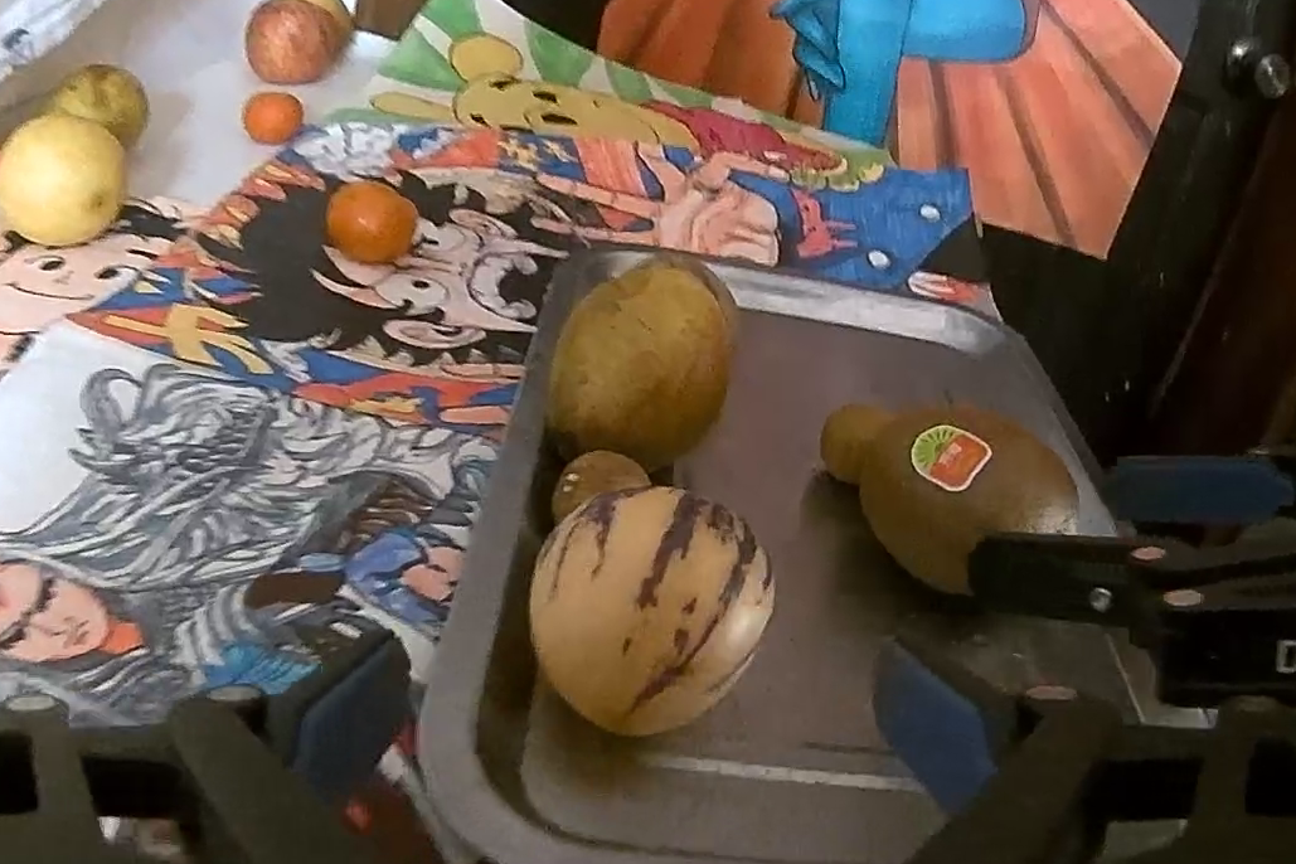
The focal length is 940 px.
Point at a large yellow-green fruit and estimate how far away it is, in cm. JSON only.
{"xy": [641, 359], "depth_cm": 26.1}
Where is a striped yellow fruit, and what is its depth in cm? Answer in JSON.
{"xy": [650, 611], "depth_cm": 17.8}
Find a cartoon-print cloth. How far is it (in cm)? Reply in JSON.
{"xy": [5, 454], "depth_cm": 21.3}
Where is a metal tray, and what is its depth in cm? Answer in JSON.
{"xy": [799, 756], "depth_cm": 20.3}
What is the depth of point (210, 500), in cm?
22.6
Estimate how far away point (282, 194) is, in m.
0.409
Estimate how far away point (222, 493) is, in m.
0.230
